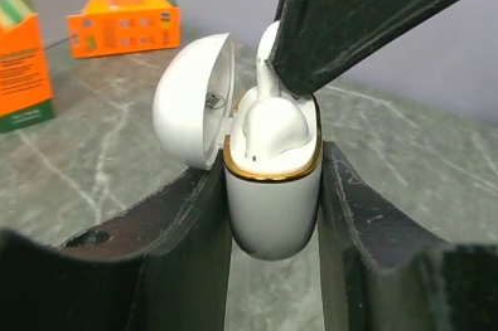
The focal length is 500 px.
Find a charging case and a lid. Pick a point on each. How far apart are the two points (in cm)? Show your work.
Charging case: at (271, 189), depth ≈ 10.4 cm
Lid: at (196, 86), depth ≈ 10.8 cm
Difference in the image plane ≈ 2.8 cm
Depth difference = 10.8 − 10.4 = 0.4 cm
Straight-line distance = √(difference in the image plane² + depth difference²) = √(2.8² + 0.4²) = 2.8 cm
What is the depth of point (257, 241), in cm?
11.2
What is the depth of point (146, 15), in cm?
75.1
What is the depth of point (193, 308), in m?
0.087
